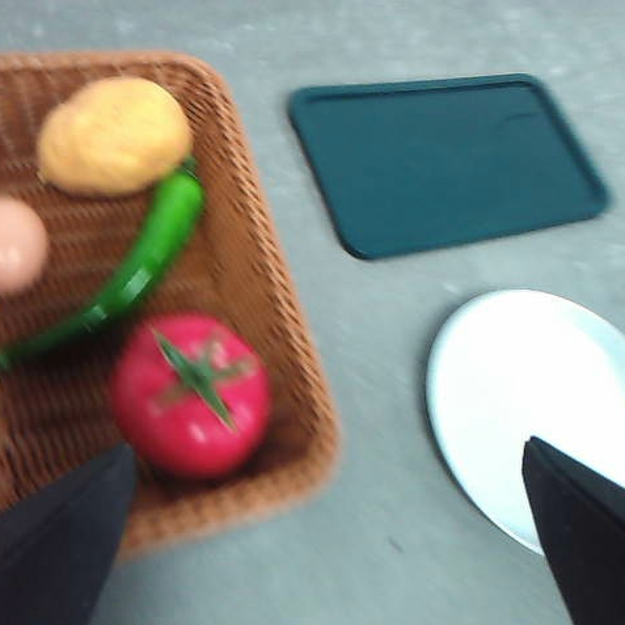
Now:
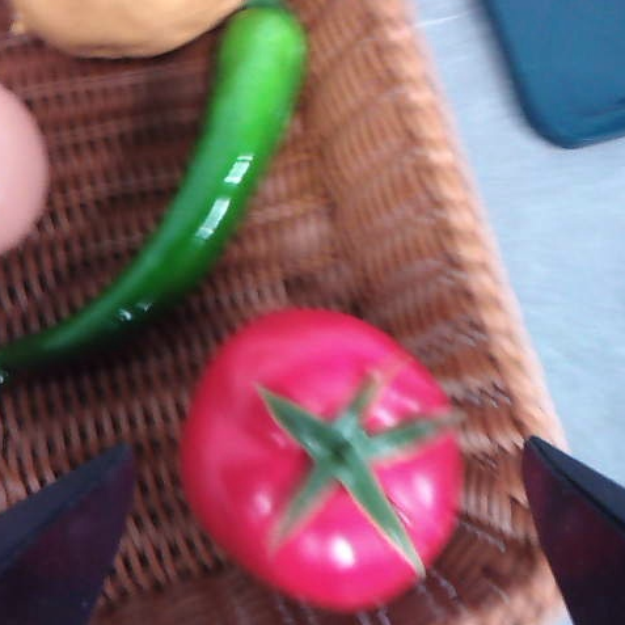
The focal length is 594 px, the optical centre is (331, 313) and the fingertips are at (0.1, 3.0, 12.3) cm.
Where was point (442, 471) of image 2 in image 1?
[254, 395]
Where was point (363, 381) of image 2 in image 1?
[211, 343]
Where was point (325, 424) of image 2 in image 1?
[189, 360]
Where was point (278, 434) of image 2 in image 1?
[164, 362]
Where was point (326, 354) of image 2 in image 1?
[194, 330]
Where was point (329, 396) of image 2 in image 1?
[192, 348]
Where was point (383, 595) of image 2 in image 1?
[223, 464]
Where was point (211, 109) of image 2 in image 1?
[145, 223]
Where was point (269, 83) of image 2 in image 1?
[179, 210]
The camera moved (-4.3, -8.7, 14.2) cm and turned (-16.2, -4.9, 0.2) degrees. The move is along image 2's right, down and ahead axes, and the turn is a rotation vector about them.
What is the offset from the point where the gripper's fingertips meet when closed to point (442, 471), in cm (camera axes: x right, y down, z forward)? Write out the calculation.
Match in image 1: (254, 395)
Lens distortion: small
With the camera's turn undone = (254, 395) rotated by (16.2, 4.9, -0.2) degrees = (305, 226)
Parallax in y = 226 - 471 = -245 px
Pixels from centre = 226 - 313 = -87 px
Depth = (focal length * move down - pixels from centre * move ahead) / parallax = (594 * (-8.7) - (-87) * 14.2) / (-245) = (-5167.8 - (-1235.4)) / (-245) = -3932.4 / (-245) = 16.1 cm
Right of the camera = (x - centre x) * depth / focal length = (442 - 331) * 16.1 / 594 = 3.0 cm
Down from the camera = (y - centre y) * depth / focal length = (471 - 313) * 16.1 / 594 = 4.3 cm
Offset = (right, down, depth) - fingertips = (3.0, 4.3, 16.1) - (0.1, 3.0, 12.3) = (2.9, 1.3, 3.8) cm
Between the fingers? no
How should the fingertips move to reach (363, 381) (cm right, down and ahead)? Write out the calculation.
Match in image 1: (211, 343)
Lens distortion: small
With the camera's turn undone = (211, 343) rotated by (16.2, 4.9, -0.2) degrees = (261, 173)
Parallax in y = 173 - 381 = -208 px
Pixels from centre = 173 - 313 = -140 px
Depth = (focal length * move down - pixels from centre * move ahead) / parallax = (594 * (-8.7) - (-140) * 14.2) / (-208) = (-5167.8 - (-1988)) / (-208) = -3179.8 / (-208) = 15.3 cm
Right of the camera = (x - centre x) * depth / focal length = (363 - 331) * 15.3 / 594 = 0.8 cm
Down from the camera = (y - centre y) * depth / focal length = (381 - 313) * 15.3 / 594 = 1.8 cm
Offset = (right, down, depth) - fingertips = (0.8, 1.8, 15.3) - (0.1, 3.0, 12.3) = (0.7, -1.2, 3.0) cm
Between the fingers? no
